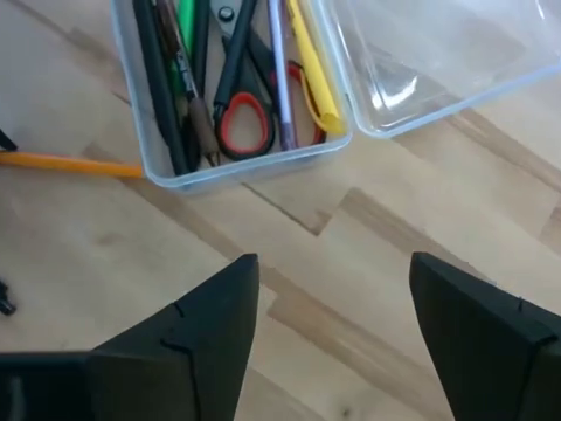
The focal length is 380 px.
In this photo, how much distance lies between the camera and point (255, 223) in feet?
0.82

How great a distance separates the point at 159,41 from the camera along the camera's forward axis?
26.0 centimetres

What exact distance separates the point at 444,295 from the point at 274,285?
0.17 metres

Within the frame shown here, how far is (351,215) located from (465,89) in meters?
0.13

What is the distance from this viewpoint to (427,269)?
9.2cm

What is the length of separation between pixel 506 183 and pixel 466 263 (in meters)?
0.07

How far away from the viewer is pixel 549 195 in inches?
10.28

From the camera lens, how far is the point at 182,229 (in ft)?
0.81

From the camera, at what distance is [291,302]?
240 mm

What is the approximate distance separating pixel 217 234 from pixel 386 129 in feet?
0.45

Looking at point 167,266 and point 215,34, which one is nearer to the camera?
point 167,266

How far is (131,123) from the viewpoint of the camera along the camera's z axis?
260mm

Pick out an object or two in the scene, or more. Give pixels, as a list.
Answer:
- small clear plastic box (251,87)

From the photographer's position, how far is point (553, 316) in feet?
0.22

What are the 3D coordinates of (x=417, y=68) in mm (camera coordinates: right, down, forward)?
(103, -107, 278)

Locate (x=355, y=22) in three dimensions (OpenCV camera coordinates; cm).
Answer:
(5.7, -14.2, 28.4)

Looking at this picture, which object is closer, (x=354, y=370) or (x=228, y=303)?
(x=228, y=303)
